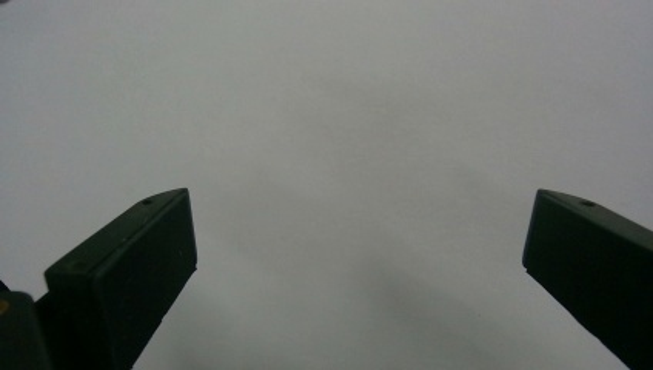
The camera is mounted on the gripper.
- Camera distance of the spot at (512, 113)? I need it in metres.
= 0.181
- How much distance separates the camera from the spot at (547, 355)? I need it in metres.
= 0.136
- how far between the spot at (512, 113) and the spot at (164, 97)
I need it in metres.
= 0.204
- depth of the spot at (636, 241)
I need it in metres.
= 0.063
